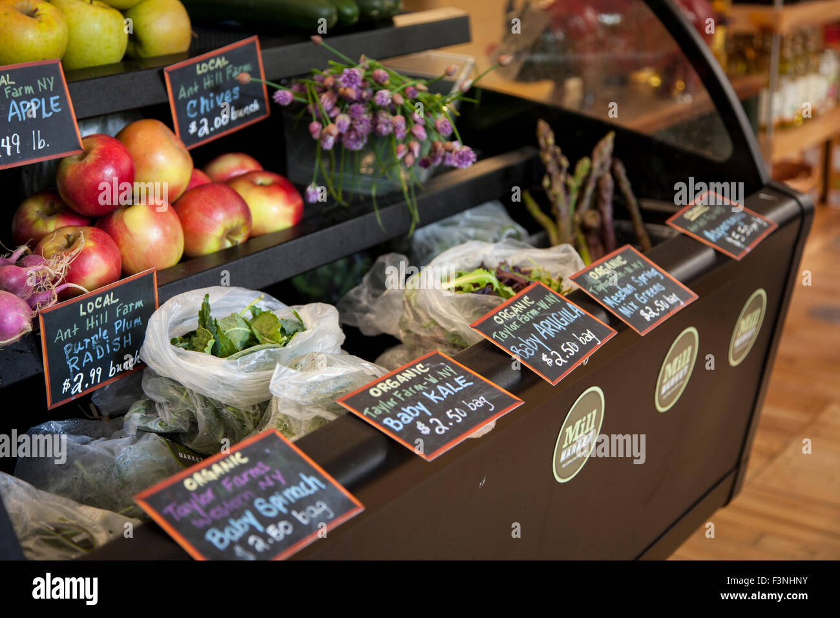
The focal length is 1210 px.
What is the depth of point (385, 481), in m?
0.933
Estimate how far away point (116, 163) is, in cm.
112.2
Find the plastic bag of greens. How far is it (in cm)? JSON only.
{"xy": [240, 365], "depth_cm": 106.9}
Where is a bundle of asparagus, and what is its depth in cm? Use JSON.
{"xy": [581, 197], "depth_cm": 154.6}
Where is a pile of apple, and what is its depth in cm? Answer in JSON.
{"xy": [148, 215], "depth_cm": 113.3}
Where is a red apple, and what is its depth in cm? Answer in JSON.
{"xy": [145, 235], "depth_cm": 112.8}
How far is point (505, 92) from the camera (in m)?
1.591
